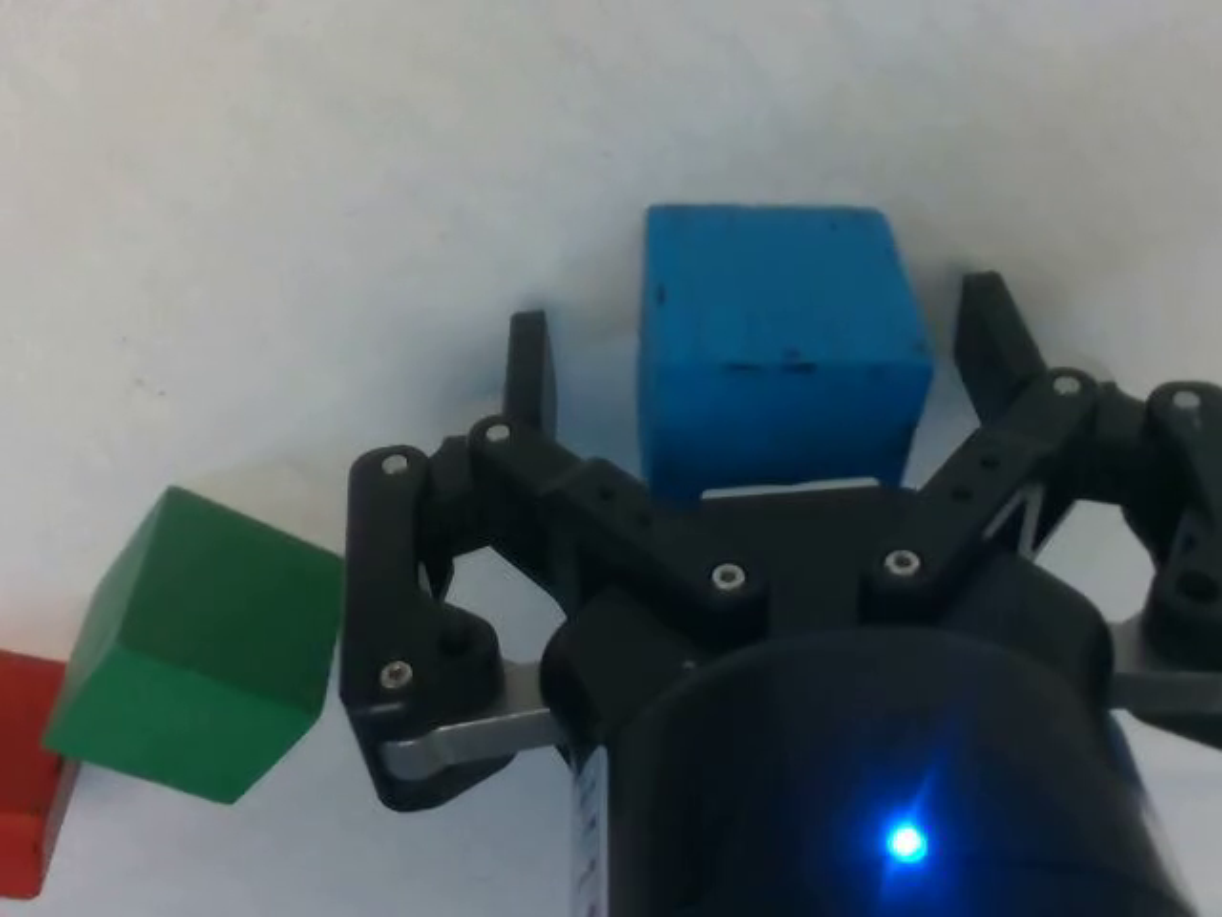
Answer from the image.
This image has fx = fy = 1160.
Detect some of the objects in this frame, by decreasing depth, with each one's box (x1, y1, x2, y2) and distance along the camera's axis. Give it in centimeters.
1. red block: [0, 651, 76, 900], 30.7 cm
2. green cube: [44, 489, 342, 802], 26.2 cm
3. blue cube: [638, 204, 934, 502], 20.6 cm

